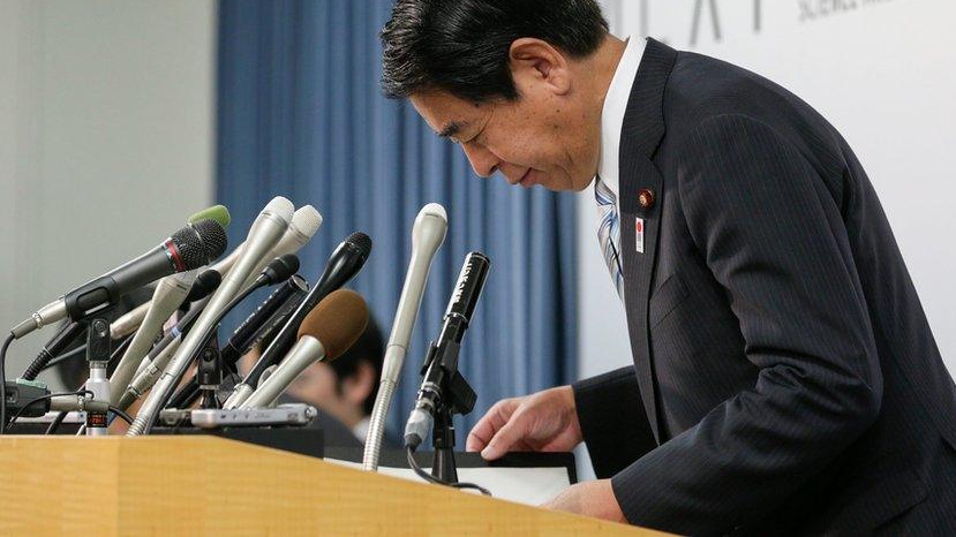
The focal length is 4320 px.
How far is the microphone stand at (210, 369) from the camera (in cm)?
401.1
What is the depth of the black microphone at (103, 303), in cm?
411.5
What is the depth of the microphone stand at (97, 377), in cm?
400.9
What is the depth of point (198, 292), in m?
4.101
